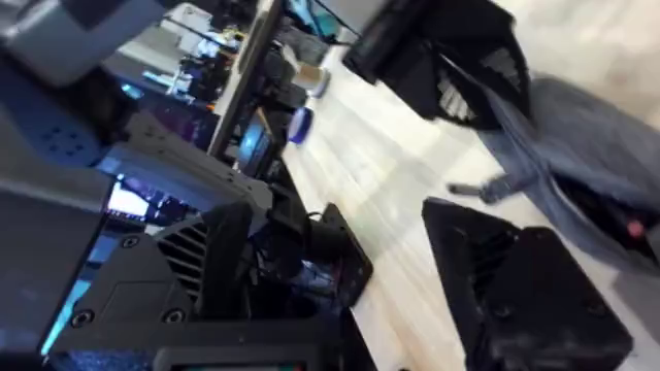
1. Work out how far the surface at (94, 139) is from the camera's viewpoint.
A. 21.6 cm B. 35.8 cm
B. 35.8 cm
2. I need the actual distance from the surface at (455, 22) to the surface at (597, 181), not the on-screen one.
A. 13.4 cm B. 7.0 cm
A. 13.4 cm
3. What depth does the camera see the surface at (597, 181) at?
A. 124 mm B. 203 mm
B. 203 mm
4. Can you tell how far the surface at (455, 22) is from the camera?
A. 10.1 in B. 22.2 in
A. 10.1 in
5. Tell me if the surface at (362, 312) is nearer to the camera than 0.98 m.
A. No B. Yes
B. Yes
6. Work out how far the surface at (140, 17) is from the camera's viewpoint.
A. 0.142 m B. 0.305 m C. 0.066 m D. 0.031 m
B. 0.305 m
